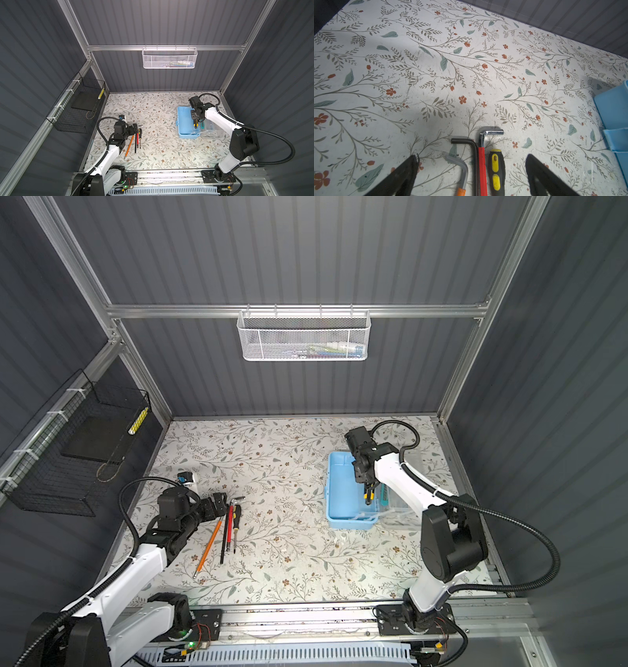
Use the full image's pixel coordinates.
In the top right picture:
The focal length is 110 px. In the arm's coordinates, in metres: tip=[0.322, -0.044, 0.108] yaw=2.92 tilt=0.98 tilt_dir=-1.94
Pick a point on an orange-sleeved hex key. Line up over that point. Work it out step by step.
Orange-sleeved hex key: at (463, 171)
Going straight down, the gripper lands at: (457, 161)
Gap right in the picture ≈ 0.010 m
Gap up in the picture ≈ -0.012 m
Picture right, in the arm's axes = (cos(yaw), sin(yaw)) = (cos(2.92), sin(2.92)) = (-0.976, 0.220)
Picture up, in the arm's axes = (-sin(yaw), cos(yaw)) = (-0.220, -0.976)
Move = gap right * picture right + gap up * picture up = 0.010 * (-0.976, 0.220) + (-0.012) * (-0.220, -0.976) = (-0.007, 0.014) m
Target = tip + move = (0.322, -0.044) + (-0.007, 0.014) = (0.315, -0.030) m
Length of the move = sqrt((-0.007)^2 + 0.014^2) = 0.016 m
Lined up before the move (within 0.02 m)? 0.016 < 0.02, so yes
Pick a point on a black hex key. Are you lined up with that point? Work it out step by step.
Black hex key: at (475, 155)
Going straight down, the gripper lands at: (457, 161)
Gap right in the picture ≈ 0.029 m
Gap up in the picture ≈ 0.009 m
Picture right, in the arm's axes = (cos(yaw), sin(yaw)) = (cos(2.92), sin(2.92)) = (-0.976, 0.220)
Picture up, in the arm's axes = (-sin(yaw), cos(yaw)) = (-0.220, -0.976)
Move = gap right * picture right + gap up * picture up = 0.029 * (-0.976, 0.220) + 0.009 * (-0.220, -0.976) = (-0.030, -0.002) m
Target = tip + move = (0.322, -0.044) + (-0.030, -0.002) = (0.292, -0.046) m
Length of the move = sqrt((-0.030)^2 + (-0.002)^2) = 0.030 m
Lined up (within 0.02 m)? 0.030 >= 0.02, so no
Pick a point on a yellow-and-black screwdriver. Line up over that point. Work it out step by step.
Yellow-and-black screwdriver: at (496, 169)
Going straight down, the gripper lands at: (457, 161)
Gap right in the picture ≈ 0.058 m
Gap up in the picture ≈ -0.010 m
Picture right, in the arm's axes = (cos(yaw), sin(yaw)) = (cos(2.92), sin(2.92)) = (-0.976, 0.220)
Picture up, in the arm's axes = (-sin(yaw), cos(yaw)) = (-0.220, -0.976)
Move = gap right * picture right + gap up * picture up = 0.058 * (-0.976, 0.220) + (-0.010) * (-0.220, -0.976) = (-0.054, 0.023) m
Target = tip + move = (0.322, -0.044) + (-0.054, 0.023) = (0.268, -0.021) m
Length of the move = sqrt((-0.054)^2 + 0.023^2) = 0.059 m
Lined up before the move (within 0.02 m)? 0.059 >= 0.02, so no
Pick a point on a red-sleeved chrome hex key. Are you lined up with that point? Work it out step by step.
Red-sleeved chrome hex key: at (482, 163)
Going straight down, the gripper lands at: (457, 161)
Gap right in the picture ≈ 0.039 m
Gap up in the picture ≈ -0.001 m
Picture right, in the arm's axes = (cos(yaw), sin(yaw)) = (cos(2.92), sin(2.92)) = (-0.976, 0.220)
Picture up, in the arm's axes = (-sin(yaw), cos(yaw)) = (-0.220, -0.976)
Move = gap right * picture right + gap up * picture up = 0.039 * (-0.976, 0.220) + (-0.001) * (-0.220, -0.976) = (-0.038, 0.010) m
Target = tip + move = (0.322, -0.044) + (-0.038, 0.010) = (0.284, -0.034) m
Length of the move = sqrt((-0.038)^2 + 0.010^2) = 0.039 m
Lined up (within 0.02 m)? 0.039 >= 0.02, so no
